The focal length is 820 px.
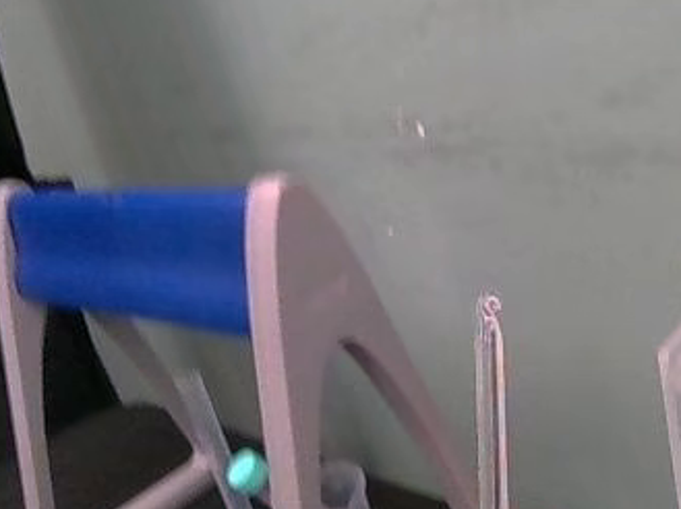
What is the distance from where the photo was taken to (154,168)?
1.208m

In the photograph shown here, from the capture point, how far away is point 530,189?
738mm

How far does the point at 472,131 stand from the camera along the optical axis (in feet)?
2.493

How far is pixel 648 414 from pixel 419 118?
0.362 metres

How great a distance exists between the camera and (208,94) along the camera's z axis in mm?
1039

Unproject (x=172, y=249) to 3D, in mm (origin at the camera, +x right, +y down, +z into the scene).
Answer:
(-83, -2, 423)

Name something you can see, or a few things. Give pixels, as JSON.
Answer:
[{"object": "thermometer", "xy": [493, 435]}]

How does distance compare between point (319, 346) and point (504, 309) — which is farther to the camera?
point (504, 309)

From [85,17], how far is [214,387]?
0.584 metres

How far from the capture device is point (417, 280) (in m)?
0.903

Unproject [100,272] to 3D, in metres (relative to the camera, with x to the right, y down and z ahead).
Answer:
(-0.136, 0.010, 0.486)

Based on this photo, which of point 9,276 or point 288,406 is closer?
point 288,406

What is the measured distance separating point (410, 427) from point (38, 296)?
0.266 metres

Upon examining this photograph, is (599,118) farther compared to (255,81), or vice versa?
(255,81)

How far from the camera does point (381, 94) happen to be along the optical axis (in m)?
0.827

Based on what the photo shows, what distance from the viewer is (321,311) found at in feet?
1.227

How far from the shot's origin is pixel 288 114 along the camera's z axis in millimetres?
943

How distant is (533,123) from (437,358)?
1.081ft
